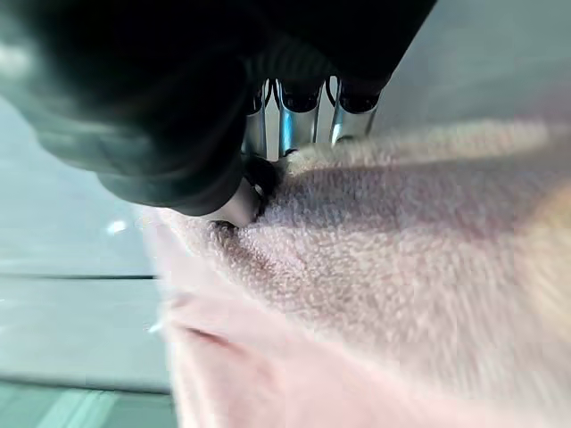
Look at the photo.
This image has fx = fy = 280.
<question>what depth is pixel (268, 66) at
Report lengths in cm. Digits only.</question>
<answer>8.5</answer>
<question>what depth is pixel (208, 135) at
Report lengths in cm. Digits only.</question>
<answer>8.1</answer>
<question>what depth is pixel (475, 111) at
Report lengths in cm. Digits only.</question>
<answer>22.7</answer>
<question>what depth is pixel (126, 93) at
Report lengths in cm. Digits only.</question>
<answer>6.1</answer>
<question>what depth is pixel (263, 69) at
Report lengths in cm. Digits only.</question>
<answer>8.5</answer>
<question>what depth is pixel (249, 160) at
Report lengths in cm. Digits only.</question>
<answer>11.9</answer>
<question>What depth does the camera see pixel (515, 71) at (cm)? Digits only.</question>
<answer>21.0</answer>
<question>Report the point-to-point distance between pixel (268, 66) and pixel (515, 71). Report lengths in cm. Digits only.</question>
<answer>23.4</answer>
